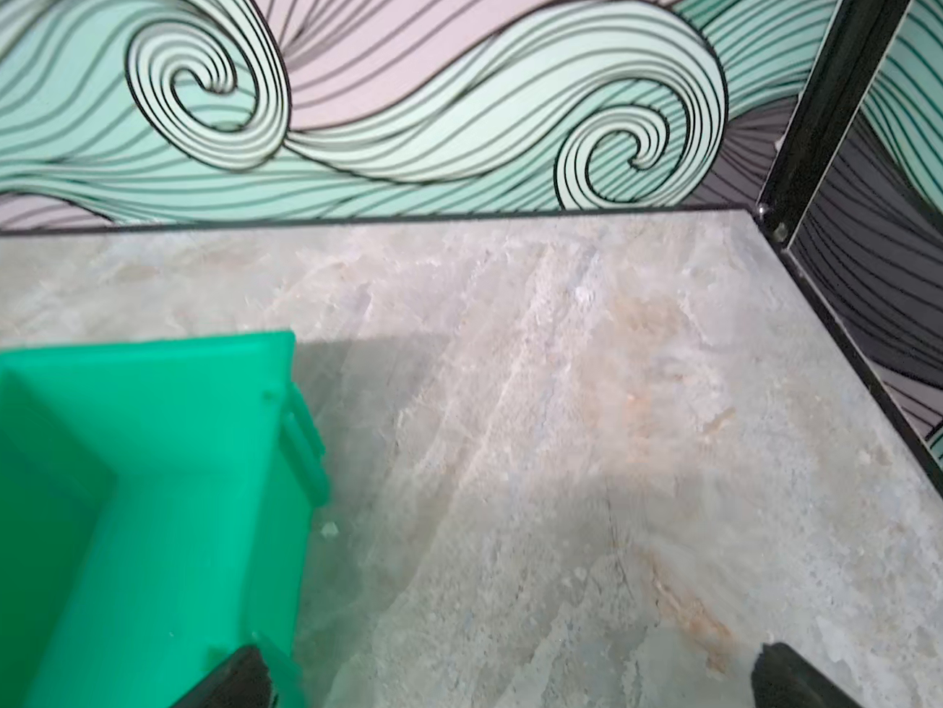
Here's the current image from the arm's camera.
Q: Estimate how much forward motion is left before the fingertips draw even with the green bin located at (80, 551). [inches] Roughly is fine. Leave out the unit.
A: 4
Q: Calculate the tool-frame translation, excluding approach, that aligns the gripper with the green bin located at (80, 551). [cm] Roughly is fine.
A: 19 to the left, 7 down
